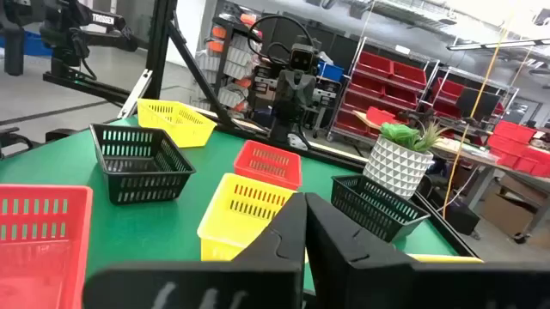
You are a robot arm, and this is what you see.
If I'm the end effector, what's the offset to the black basket at (x=379, y=209) from my fingertips, in centimetres?
=> 15.1 to the right, then 17.9 down, then 28.7 forward
How far away from the fingertips is the red basket at (x=268, y=164), in centimetres?
=> 44.9
